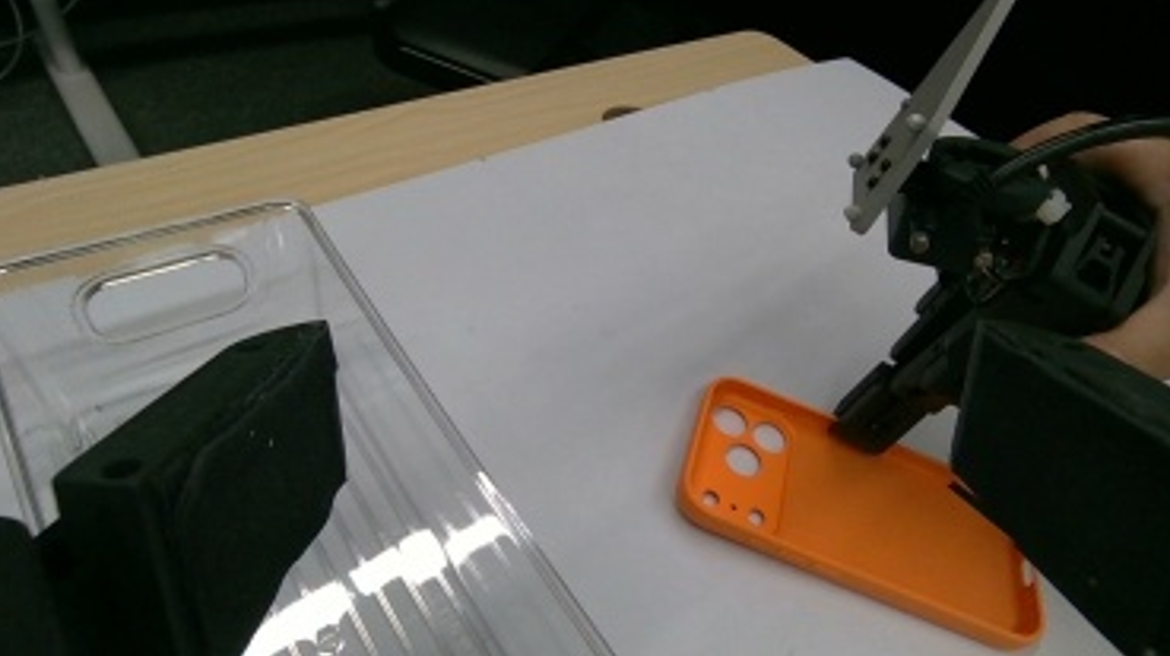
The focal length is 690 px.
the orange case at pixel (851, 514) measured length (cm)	15
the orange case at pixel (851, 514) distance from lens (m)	0.29
